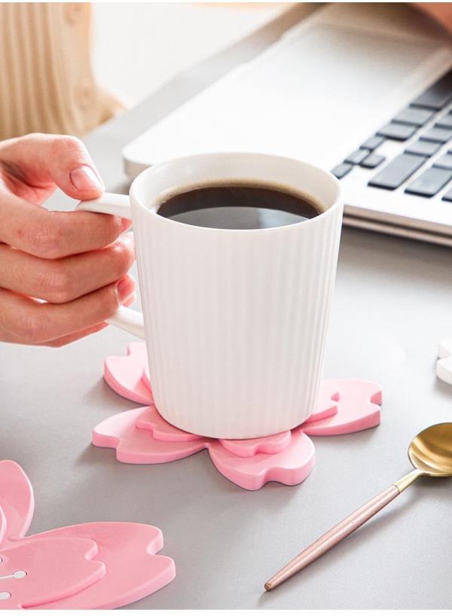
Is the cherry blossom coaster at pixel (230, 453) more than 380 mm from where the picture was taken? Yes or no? yes
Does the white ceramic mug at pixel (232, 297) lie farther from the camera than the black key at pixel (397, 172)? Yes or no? no
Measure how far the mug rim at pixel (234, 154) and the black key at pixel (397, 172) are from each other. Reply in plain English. I get 175 mm.
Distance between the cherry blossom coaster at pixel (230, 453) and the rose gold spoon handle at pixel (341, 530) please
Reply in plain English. It comes to 63 mm.
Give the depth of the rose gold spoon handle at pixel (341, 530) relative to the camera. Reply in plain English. 474 mm from the camera.
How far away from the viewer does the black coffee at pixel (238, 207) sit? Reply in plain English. The depth is 518 mm.
